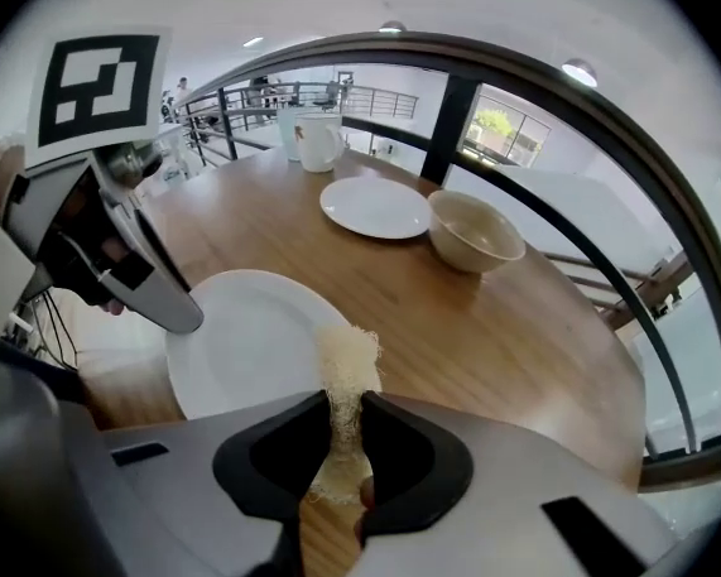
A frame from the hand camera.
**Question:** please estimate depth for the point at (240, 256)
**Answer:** about 180mm

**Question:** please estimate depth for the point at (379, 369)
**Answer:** about 133mm

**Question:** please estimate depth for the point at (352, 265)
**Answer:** about 189mm

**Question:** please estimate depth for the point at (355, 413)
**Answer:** about 91mm

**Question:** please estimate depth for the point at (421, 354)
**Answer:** about 143mm

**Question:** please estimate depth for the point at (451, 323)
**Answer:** about 163mm

